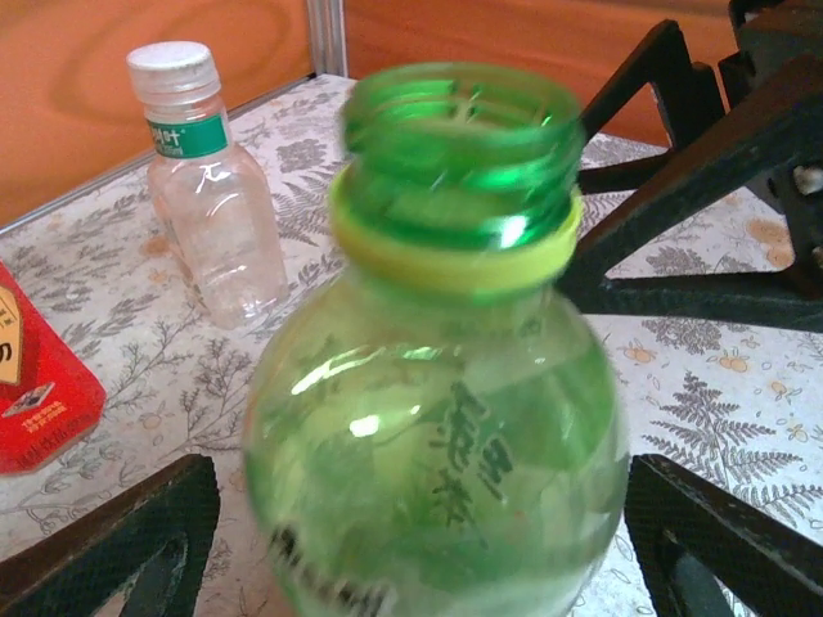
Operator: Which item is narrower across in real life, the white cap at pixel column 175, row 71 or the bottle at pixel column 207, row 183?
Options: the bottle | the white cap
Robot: the white cap
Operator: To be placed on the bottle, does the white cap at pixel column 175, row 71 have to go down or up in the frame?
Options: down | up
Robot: down
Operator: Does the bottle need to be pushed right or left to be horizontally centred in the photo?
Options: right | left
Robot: right
